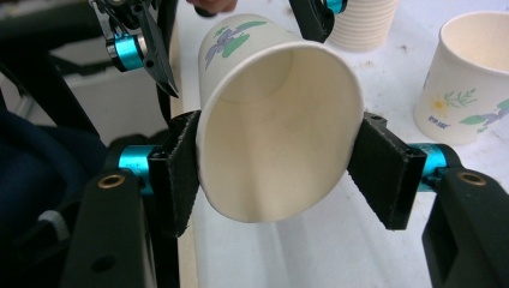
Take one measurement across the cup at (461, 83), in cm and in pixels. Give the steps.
True size ≈ 9.8 cm
Endpoints: (461, 16), (461, 144)
Size in pixels = 144 − 16 = 128 px
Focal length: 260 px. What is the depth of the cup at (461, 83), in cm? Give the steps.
Depth = focal length × true size ÷ size in pixels = 260 × 9.8 ÷ 128 = 19.9 cm
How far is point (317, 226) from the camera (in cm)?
19.0
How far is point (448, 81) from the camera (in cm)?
17.9
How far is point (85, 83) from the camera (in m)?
1.32
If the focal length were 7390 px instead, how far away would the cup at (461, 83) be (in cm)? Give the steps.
Depth = focal length × true size ÷ size in pixels = 7390 × 9.8 ÷ 128 = 565.8 cm
